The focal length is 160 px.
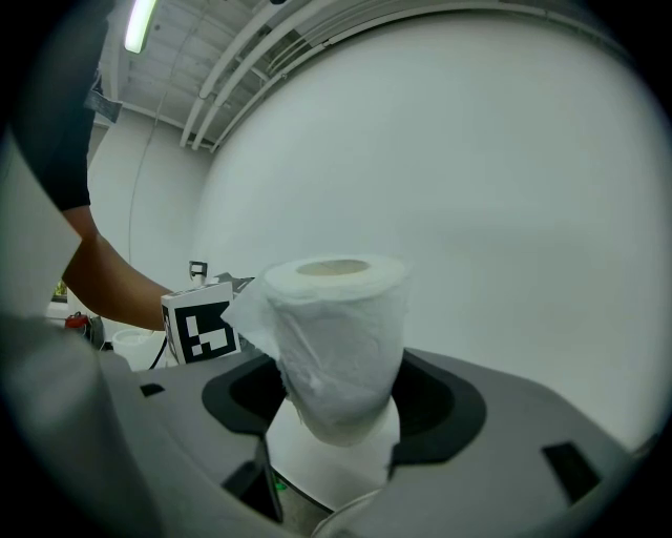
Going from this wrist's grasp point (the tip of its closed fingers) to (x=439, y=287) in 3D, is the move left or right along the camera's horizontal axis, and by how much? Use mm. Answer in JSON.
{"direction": "right", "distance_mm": 179}

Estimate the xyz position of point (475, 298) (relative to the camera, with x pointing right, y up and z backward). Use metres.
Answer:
(0.224, -0.050, -0.214)

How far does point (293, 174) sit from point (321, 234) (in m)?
0.282

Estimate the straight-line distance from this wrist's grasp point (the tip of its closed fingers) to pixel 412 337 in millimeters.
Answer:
219

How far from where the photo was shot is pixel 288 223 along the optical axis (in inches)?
18.25

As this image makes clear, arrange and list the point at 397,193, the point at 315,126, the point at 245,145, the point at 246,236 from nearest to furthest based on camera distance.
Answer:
the point at 397,193 → the point at 315,126 → the point at 246,236 → the point at 245,145

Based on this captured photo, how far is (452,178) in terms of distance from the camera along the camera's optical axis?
0.808ft

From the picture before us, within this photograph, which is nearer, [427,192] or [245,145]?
[427,192]

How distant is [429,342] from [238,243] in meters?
0.768

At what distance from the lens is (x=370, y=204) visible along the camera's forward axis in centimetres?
33.1

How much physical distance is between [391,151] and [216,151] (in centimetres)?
252.7

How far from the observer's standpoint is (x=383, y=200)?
316 millimetres

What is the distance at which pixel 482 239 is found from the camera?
21.5 cm

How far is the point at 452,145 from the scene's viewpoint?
244 mm

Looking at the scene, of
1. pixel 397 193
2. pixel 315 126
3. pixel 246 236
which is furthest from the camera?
pixel 246 236

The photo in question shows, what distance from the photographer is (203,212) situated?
1.211 metres

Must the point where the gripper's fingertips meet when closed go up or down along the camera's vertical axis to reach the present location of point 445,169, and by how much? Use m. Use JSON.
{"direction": "up", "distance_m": 0.253}

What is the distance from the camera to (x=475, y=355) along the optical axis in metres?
0.199

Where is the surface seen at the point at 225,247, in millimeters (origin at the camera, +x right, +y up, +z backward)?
(-606, 115, -728)

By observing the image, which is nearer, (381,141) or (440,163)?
(440,163)

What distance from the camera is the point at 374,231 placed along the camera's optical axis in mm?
321

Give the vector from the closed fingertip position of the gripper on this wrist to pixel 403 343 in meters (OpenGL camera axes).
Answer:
(0.125, -0.083, -0.159)

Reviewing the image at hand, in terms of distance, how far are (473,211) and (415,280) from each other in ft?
0.543

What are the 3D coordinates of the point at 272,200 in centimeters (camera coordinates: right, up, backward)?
(-24.8, 25.4, -53.0)

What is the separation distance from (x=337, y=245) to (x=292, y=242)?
6.13 inches

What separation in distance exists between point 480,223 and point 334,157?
1.320 feet
